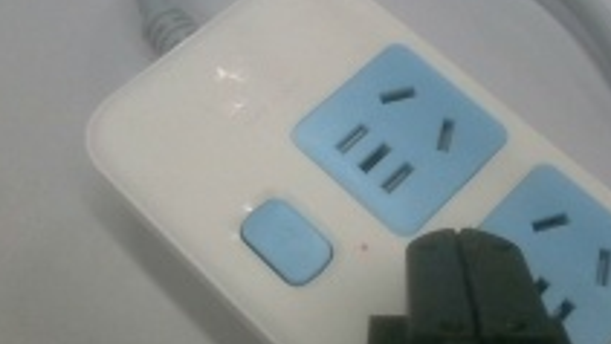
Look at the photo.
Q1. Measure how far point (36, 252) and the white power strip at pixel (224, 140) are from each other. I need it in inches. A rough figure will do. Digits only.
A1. 2

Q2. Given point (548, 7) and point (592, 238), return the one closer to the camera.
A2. point (592, 238)

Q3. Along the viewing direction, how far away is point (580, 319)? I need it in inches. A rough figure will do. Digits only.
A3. 4

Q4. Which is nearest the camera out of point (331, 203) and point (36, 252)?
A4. point (331, 203)

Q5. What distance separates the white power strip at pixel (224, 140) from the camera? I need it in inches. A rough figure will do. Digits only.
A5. 5

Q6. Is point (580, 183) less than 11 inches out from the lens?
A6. yes

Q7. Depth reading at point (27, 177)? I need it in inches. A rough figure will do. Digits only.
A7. 6

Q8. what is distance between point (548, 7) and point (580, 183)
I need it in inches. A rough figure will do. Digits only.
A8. 3

